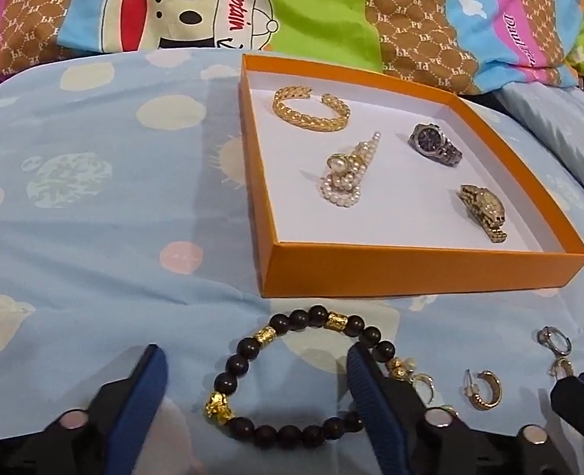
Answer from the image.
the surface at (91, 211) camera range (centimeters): 15.6
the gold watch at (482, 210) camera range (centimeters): 20.4
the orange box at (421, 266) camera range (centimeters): 13.9
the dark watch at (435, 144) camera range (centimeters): 25.1
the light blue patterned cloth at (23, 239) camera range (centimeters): 13.6
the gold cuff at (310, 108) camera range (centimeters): 26.7
